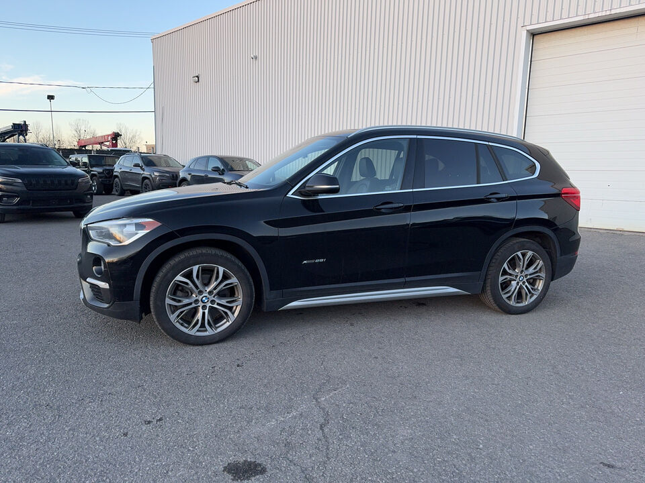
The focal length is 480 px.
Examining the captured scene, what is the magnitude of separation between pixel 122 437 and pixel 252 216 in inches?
73.2

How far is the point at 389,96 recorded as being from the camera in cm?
1380

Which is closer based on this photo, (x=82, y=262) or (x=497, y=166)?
(x=82, y=262)

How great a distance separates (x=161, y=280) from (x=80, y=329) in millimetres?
1064

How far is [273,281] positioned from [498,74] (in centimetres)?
978

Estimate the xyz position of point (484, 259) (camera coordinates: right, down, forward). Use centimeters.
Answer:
(155, 17, 461)

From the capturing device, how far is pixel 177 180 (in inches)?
639

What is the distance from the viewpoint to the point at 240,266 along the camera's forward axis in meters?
3.87

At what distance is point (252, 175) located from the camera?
486cm

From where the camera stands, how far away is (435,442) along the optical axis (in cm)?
262

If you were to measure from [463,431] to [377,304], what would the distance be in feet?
7.78

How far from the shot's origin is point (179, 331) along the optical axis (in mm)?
3789

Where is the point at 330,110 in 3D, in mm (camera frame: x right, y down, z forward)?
(273, -4266, 15633)

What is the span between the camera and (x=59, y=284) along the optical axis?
18.4 ft

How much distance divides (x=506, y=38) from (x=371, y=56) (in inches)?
166

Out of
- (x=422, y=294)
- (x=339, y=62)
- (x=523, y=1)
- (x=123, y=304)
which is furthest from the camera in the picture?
(x=339, y=62)

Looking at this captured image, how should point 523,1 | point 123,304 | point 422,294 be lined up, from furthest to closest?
point 523,1 > point 422,294 > point 123,304

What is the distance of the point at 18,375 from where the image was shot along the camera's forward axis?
3.29m

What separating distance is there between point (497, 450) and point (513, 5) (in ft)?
36.9

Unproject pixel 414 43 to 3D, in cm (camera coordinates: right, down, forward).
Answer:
(251, -539, 1306)

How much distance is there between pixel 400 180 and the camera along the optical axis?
4324mm

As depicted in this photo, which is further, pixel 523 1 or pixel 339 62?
pixel 339 62
